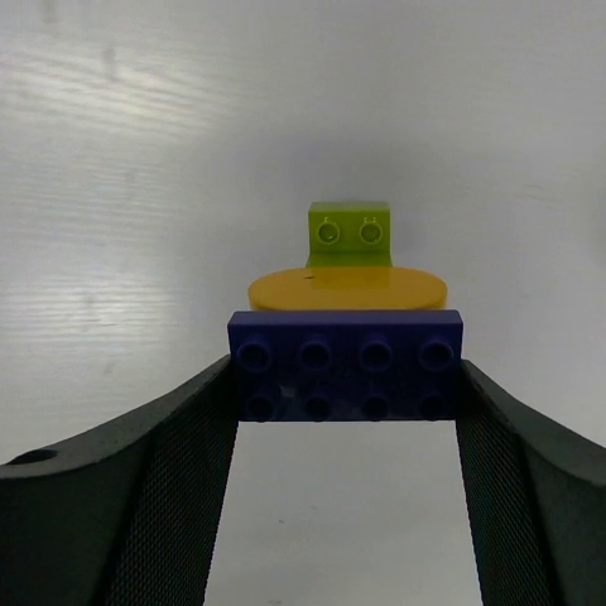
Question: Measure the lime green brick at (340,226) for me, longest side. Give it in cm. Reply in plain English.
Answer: 3.0 cm or so.

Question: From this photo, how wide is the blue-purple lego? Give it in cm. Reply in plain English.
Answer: Around 3.0 cm across.

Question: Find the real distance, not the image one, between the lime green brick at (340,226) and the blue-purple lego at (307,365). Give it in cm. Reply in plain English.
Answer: It's about 7.3 cm.

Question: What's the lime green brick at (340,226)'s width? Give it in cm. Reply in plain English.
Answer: Close to 1.9 cm.

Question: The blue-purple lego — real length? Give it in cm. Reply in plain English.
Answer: around 6.0 cm

